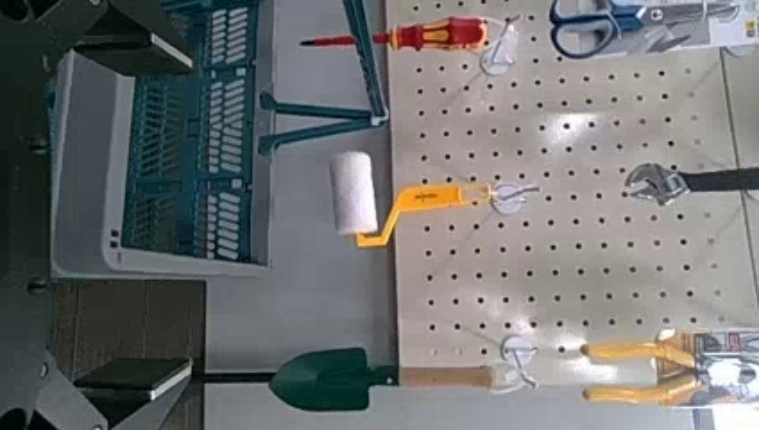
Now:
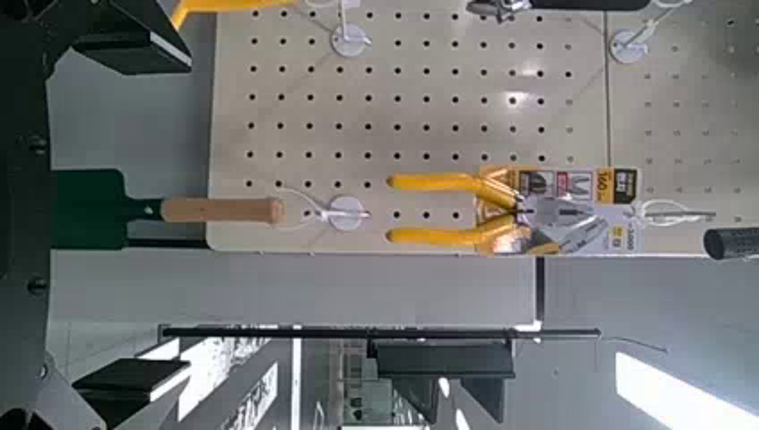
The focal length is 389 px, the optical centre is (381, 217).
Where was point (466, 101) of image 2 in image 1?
[614, 246]
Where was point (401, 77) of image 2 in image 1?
[555, 228]
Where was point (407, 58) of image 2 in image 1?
[558, 211]
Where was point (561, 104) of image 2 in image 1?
[703, 243]
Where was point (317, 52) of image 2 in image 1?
[481, 212]
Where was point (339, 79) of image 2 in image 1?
[500, 233]
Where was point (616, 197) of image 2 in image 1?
out of view
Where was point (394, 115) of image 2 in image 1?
[552, 262]
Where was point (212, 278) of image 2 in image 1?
[398, 403]
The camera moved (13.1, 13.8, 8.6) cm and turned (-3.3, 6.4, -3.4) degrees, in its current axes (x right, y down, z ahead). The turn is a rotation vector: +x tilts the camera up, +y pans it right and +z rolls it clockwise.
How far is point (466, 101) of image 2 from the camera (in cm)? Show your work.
Same point in image 1: (614, 246)
Lens distortion: small
Without the rotation = (614, 246) rotated by (3.3, -6.4, 3.4) degrees = (556, 234)
Disparity in y = 234 - 101 = 133 px
Pixels from centre = 234 - 217 = 17 px
Depth = (focal length · move down - pixels from centre · move ahead) / disparity = (389 · 13.8 - 17 · 8.6) / 133 = (5368.2 - 146.2) / 133 = 5222 / 133 = 39.3 cm
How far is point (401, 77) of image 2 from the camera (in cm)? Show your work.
Same point in image 1: (555, 228)
Lens distortion: small
Without the rotation = (555, 228) rotated by (3.3, -6.4, 3.4) degrees = (505, 214)
Disparity in y = 214 - 77 = 137 px
Pixels from centre = 214 - 217 = -3 px
Depth = (focal length · move down - pixels from centre · move ahead) / disparity = (389 · 13.8 - (-3) · 8.6) / 137 = (5368.2 - (-25.8)) / 137 = 5394 / 137 = 39.4 cm
